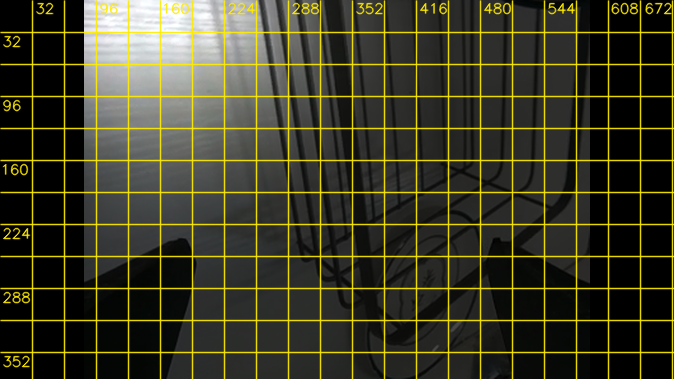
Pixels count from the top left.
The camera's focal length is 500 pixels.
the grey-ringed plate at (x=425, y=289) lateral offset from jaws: Right by 7.4 cm.
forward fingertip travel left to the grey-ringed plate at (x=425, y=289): 16.3 cm.
